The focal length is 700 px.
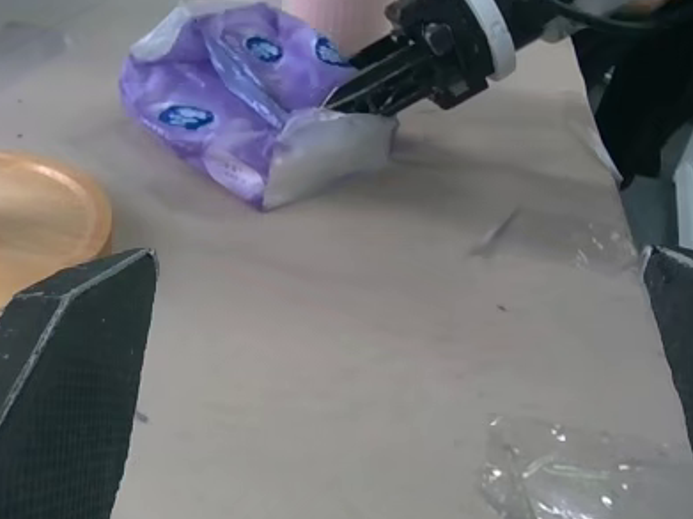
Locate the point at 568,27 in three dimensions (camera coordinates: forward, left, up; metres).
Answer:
(0.352, -0.113, 0.119)

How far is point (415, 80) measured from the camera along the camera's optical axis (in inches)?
13.49

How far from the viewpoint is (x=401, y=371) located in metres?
0.244

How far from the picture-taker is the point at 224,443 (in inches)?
8.27

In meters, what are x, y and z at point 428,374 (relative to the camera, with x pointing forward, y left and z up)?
(0.245, -0.028, -0.040)

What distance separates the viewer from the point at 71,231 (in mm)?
272

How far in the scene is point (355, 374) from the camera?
24.1cm

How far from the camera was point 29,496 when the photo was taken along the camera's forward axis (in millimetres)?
63

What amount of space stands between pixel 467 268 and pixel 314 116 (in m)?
0.098

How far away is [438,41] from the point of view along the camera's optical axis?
328 mm

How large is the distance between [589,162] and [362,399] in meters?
0.236

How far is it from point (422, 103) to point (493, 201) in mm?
115

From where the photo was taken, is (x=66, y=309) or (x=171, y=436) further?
(x=171, y=436)

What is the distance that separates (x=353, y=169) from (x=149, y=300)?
0.859 ft

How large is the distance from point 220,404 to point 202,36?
205 millimetres

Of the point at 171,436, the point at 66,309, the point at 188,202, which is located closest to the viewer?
the point at 66,309

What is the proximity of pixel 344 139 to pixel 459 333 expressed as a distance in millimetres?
117

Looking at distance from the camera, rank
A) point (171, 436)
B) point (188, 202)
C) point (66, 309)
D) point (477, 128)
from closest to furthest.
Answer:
point (66, 309)
point (171, 436)
point (188, 202)
point (477, 128)

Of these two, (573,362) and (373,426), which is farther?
(573,362)

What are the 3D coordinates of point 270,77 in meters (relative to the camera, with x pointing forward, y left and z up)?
(0.350, 0.038, 0.093)

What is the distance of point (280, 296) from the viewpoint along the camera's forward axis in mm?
270

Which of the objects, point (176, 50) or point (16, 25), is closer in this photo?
point (176, 50)

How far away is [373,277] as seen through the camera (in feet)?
0.941
